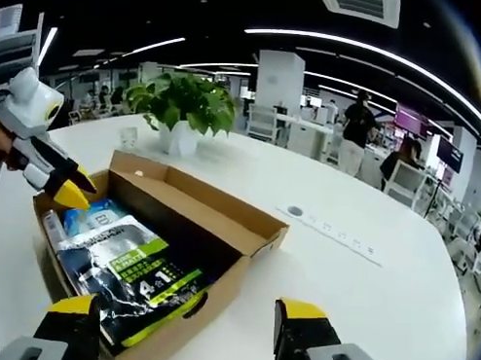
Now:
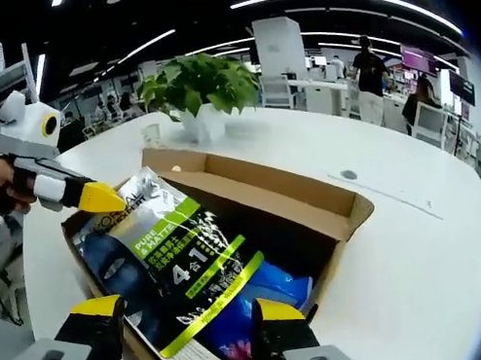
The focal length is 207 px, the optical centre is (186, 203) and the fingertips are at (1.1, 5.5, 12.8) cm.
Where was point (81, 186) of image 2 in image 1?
[60, 183]
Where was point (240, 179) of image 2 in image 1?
[191, 194]
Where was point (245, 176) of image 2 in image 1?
[196, 192]
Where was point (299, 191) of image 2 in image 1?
[237, 214]
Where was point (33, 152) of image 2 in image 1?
[31, 134]
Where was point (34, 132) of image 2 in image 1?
[38, 119]
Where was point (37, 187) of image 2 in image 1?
[27, 171]
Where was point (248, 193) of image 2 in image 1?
[191, 206]
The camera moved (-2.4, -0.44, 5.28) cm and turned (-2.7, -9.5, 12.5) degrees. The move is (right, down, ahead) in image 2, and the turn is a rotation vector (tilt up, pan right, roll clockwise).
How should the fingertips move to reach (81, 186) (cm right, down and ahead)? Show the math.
Same point in image 1: (60, 183)
Lens distortion: too large to triangulate
Depth ≈ 17.8 cm
Right of the camera ≈ -10.0 cm
Down from the camera ≈ -1.6 cm
From the fingertips = (right, down, depth) - fingertips = (-10.0, -1.6, 17.8) - (1.1, 5.5, 12.8) = (-11.1, -7.1, 5.0) cm
Between the fingers? no
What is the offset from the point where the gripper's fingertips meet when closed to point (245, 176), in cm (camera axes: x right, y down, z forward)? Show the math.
Same point in image 1: (196, 192)
Lens distortion: too large to triangulate
Depth ≈ 35.1 cm
Right of the camera ≈ 10.5 cm
Down from the camera ≈ -4.7 cm
From the fingertips = (right, down, depth) - fingertips = (10.5, -4.7, 35.1) - (1.1, 5.5, 12.8) = (9.4, -10.2, 22.3) cm
Between the fingers? no
